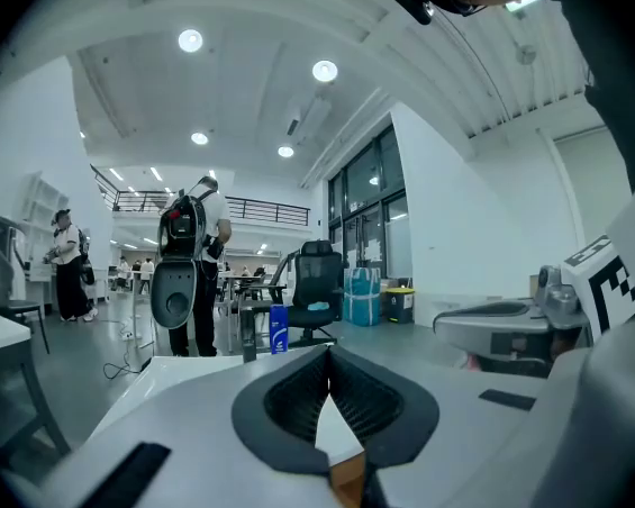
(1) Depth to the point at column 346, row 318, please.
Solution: I'd say 260.9 centimetres.
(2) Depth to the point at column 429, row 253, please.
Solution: I'd say 231.4 centimetres.
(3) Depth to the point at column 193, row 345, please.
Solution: I'd say 136.8 centimetres.
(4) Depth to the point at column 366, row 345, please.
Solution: I'd say 163.2 centimetres.
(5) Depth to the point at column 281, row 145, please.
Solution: I'd say 531.3 centimetres.
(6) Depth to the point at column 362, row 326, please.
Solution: I'd say 226.8 centimetres.
